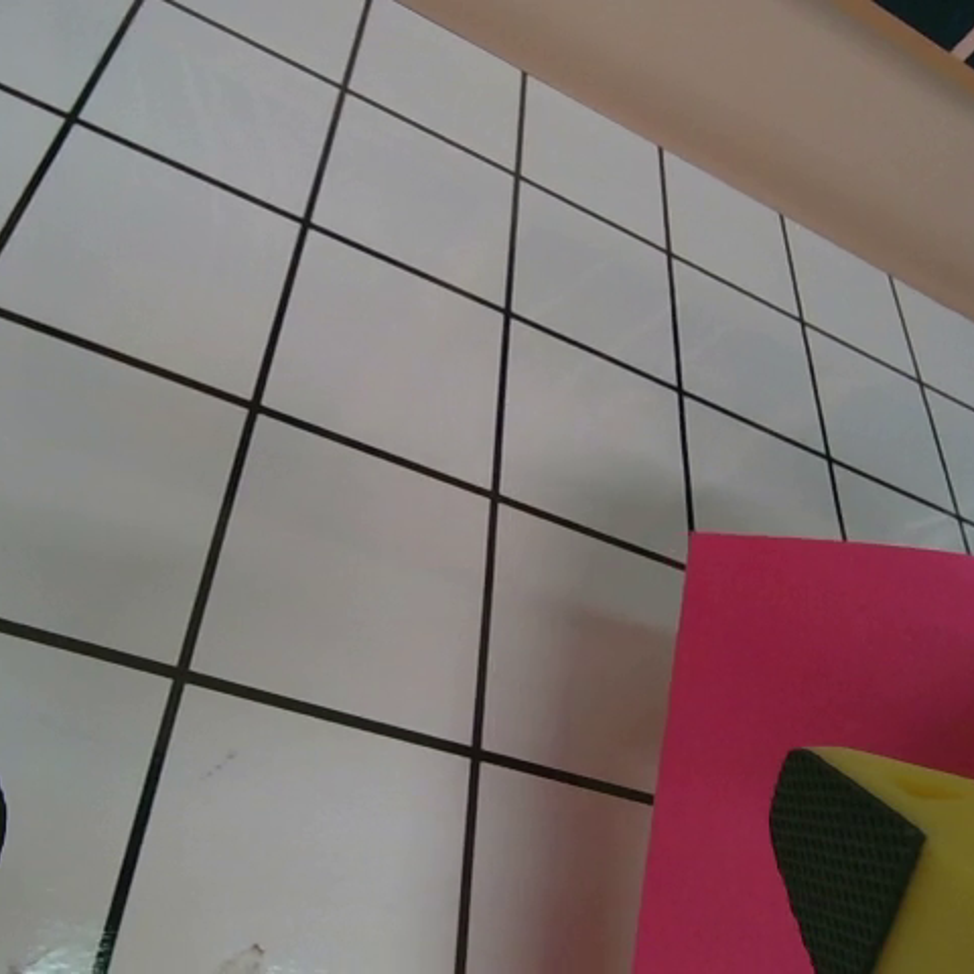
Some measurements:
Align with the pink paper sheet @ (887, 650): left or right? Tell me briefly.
The pink paper sheet? right.
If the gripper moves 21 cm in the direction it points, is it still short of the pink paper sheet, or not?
no
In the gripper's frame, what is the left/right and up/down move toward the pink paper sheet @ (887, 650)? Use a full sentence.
It's 13.8 cm to the right and 6.4 cm down in the gripper's frame.
